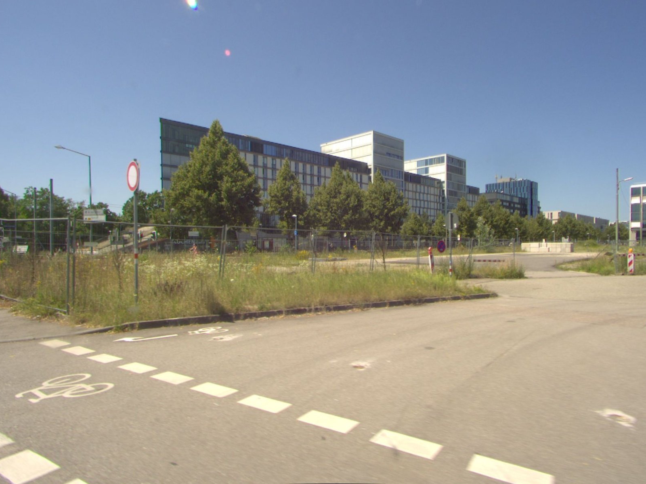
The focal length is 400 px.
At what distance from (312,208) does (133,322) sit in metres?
51.4

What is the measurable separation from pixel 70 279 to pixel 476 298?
442 inches

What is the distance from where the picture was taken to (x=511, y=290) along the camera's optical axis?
1494 centimetres

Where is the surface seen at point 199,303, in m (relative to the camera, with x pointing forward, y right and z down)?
(8.63, -2.67, 1.29)

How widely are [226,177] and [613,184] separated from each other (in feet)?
134

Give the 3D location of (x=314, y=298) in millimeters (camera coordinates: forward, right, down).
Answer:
(10052, -208, 1384)

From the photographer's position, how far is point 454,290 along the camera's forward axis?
41.4ft

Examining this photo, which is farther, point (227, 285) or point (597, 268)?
point (597, 268)

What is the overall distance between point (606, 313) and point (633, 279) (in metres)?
12.5

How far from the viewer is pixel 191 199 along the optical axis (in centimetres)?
4026

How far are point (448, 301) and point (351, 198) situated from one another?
44511 millimetres

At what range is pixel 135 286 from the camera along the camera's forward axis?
383 inches

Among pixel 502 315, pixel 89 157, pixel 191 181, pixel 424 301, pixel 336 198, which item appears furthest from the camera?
pixel 336 198

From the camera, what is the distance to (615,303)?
36.8ft

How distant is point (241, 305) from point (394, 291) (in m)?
4.31

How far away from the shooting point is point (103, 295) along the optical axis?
8.31 metres

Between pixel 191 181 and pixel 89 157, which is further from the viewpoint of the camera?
pixel 191 181

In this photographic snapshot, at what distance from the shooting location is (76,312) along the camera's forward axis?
26.0ft

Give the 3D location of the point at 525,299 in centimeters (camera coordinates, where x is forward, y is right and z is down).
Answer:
(1229, 639, 174)

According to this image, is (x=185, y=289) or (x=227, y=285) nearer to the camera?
(x=185, y=289)

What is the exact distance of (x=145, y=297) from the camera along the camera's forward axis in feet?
27.4

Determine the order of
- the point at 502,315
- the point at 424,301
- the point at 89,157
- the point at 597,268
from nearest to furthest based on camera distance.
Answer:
the point at 502,315, the point at 424,301, the point at 597,268, the point at 89,157

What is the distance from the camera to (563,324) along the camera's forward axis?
8197 millimetres
